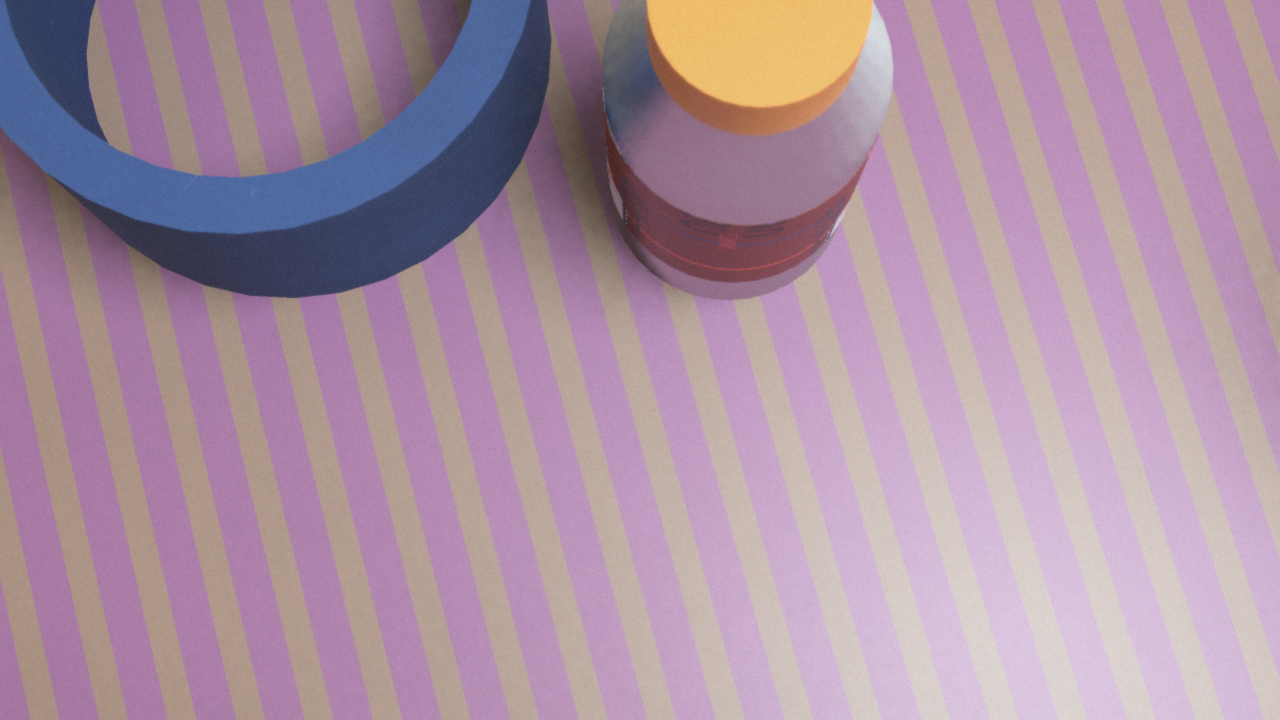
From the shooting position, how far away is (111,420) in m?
0.336

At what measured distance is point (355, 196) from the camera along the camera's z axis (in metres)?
0.293

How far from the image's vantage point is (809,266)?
338 mm

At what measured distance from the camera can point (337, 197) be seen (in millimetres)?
293

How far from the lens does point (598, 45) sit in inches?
13.69

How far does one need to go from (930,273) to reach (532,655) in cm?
9.8

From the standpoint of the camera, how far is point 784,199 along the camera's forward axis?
0.275m

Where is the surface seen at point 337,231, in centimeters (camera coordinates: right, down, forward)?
(-4.8, -2.0, 30.2)

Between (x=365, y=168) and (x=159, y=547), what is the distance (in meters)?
0.084

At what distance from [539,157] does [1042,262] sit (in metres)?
0.092

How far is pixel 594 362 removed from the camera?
1.107 feet

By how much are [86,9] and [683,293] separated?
120mm

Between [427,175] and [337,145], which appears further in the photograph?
[337,145]

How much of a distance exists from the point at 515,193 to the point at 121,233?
6.9cm

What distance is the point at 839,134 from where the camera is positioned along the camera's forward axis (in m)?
0.270

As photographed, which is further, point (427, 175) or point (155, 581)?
point (155, 581)

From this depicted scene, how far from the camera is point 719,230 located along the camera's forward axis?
0.289 metres

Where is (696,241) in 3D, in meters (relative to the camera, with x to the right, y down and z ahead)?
(0.009, -0.019, 0.300)

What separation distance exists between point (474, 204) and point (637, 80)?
2.79 inches

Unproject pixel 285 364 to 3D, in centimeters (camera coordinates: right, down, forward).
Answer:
(-6.3, 0.1, 33.7)
